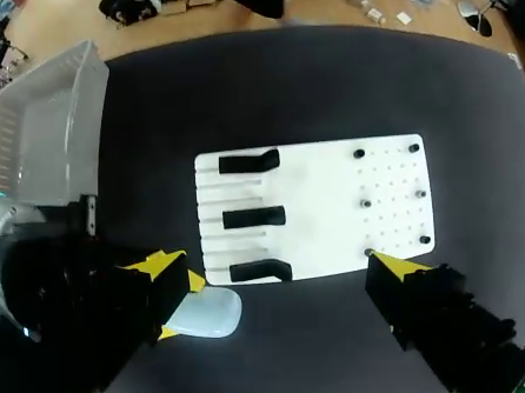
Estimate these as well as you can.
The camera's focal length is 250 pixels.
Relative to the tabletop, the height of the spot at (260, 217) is 26 millimetres.
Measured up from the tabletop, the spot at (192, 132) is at 0 millimetres.
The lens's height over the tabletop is 294 millimetres.
